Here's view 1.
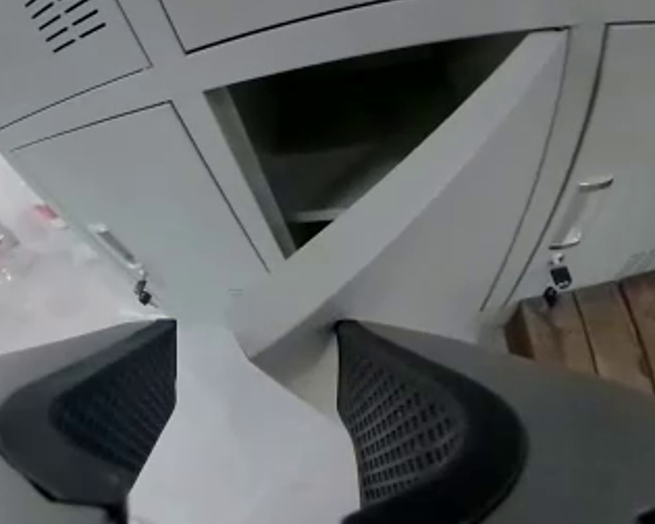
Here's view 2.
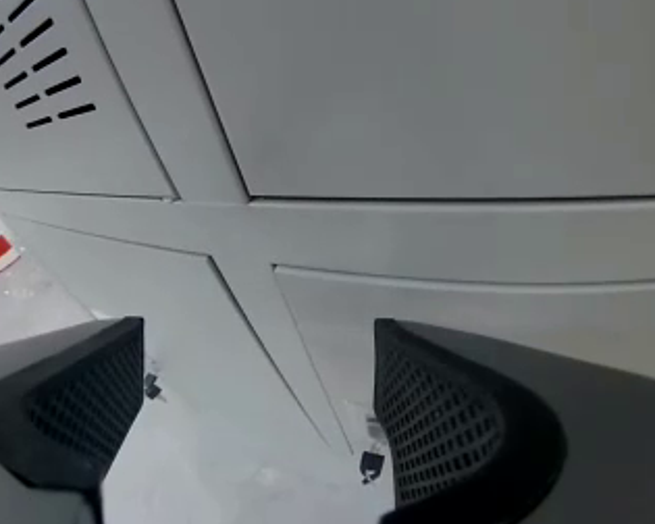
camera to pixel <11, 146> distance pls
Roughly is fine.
About 11 cm.

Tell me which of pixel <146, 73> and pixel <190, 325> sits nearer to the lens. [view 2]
Pixel <146, 73>.

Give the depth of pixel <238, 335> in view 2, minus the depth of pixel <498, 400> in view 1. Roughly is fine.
13 cm.

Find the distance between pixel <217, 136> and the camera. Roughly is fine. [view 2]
About 8 cm.

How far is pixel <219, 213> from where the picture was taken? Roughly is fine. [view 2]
About 10 cm.

